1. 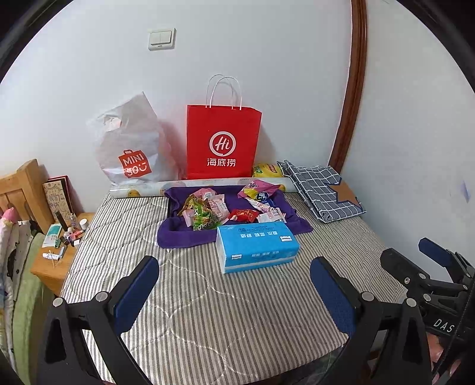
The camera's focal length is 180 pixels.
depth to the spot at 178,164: 66.8 centimetres.
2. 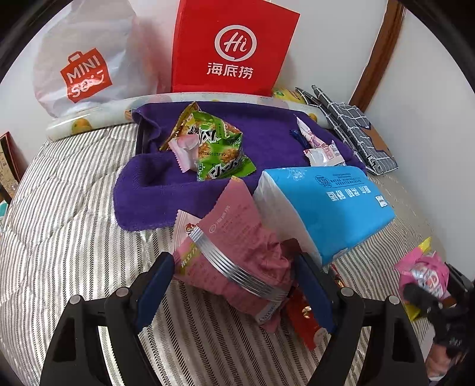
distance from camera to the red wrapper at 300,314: 11.1 centimetres.
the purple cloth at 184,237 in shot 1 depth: 37.2 centimetres.
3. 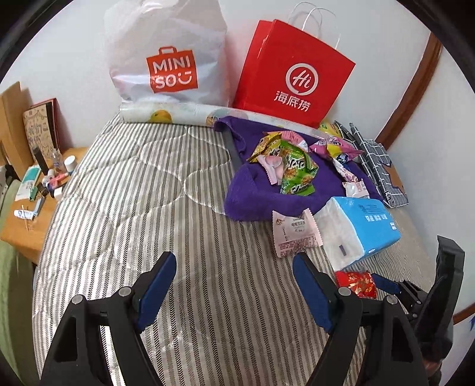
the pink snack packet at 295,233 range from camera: 20.5 centimetres.
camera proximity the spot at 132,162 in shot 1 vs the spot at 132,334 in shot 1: The spot at 132,334 in shot 1.
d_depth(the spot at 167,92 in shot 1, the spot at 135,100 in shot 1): 13.1 centimetres.
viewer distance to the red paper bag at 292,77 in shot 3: 32.3 centimetres.
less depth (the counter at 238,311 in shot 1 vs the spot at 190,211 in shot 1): The counter at 238,311 in shot 1.
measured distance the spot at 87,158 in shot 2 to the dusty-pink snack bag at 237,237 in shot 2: 24.2 centimetres.
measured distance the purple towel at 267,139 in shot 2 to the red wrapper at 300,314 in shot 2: 25.8 centimetres.
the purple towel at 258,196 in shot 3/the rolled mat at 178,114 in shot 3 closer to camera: The purple towel.
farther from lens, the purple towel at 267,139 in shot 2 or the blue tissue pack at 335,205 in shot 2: The purple towel.
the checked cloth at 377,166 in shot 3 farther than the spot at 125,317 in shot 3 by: 34.4 centimetres.
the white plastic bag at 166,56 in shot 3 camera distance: 22.4 centimetres.
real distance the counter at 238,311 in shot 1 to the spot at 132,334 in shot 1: 18.5 centimetres.
